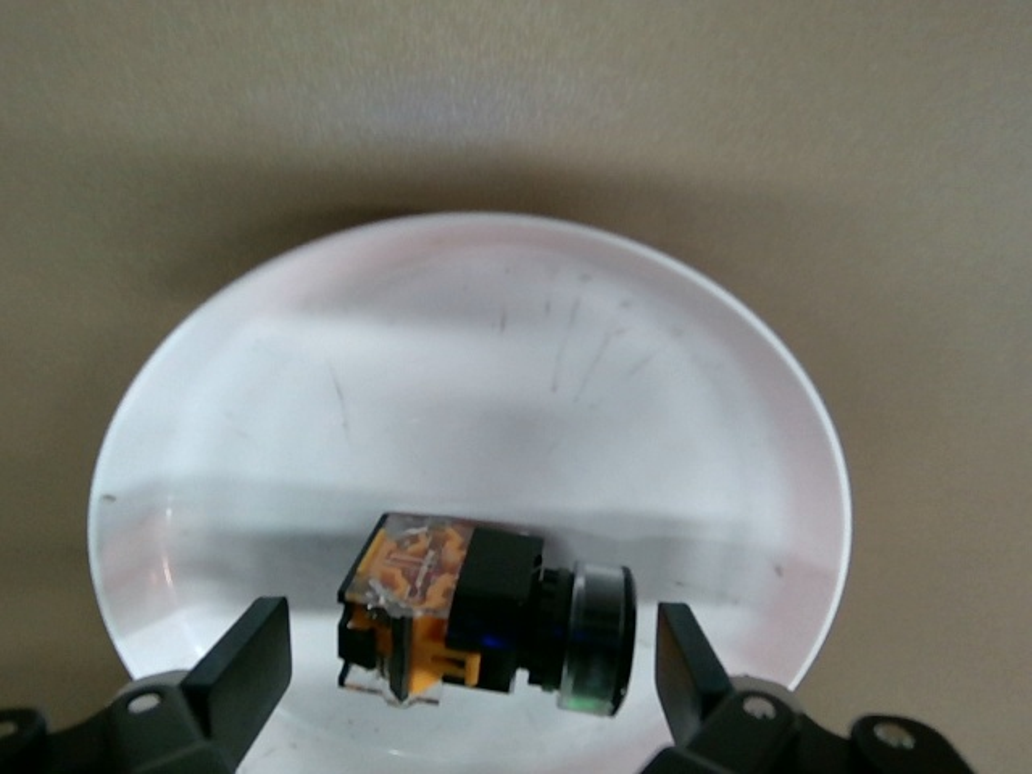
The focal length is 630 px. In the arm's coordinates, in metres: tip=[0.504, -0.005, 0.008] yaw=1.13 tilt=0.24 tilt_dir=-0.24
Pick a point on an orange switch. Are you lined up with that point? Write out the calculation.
Orange switch: at (482, 621)
Where the gripper would land: (479, 617)
Offset right in the picture ≈ 0.001 m
Offset up in the picture ≈ 0.017 m
Picture right, in the arm's axes = (cos(yaw), sin(yaw)) = (cos(1.13), sin(1.13)) = (0.427, 0.904)
Picture up, in the arm's axes = (-sin(yaw), cos(yaw)) = (-0.904, 0.427)
Move = offset right × picture right + offset up × picture up = 0.001 × (0.427, 0.904) + 0.017 × (-0.904, 0.427) = (-0.015, 0.008) m
Target = tip + move = (0.504, -0.005) + (-0.015, 0.008) = (0.489, 0.003) m
Length of the move = √((-0.015)² + 0.008²) = 0.017 m
Lined up (within 0.02 m)? 0.017 < 0.02, so yes
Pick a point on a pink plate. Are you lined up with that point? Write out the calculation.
Pink plate: at (482, 370)
Where the gripper would land: (479, 617)
Offset right in the picture ≈ 0.002 m
Offset up in the picture ≈ 0.065 m
Picture right, in the arm's axes = (cos(yaw), sin(yaw)) = (cos(1.13), sin(1.13)) = (0.427, 0.904)
Picture up, in the arm's axes = (-sin(yaw), cos(yaw)) = (-0.904, 0.427)
Move = offset right × picture right + offset up × picture up = 0.002 × (0.427, 0.904) + 0.065 × (-0.904, 0.427) = (-0.058, 0.030) m
Target = tip + move = (0.504, -0.005) + (-0.058, 0.030) = (0.446, 0.025) m
Length of the move = √((-0.058)² + 0.030²) = 0.065 m
Lined up (within 0.02 m)? 0.065 ≥ 0.02, so no
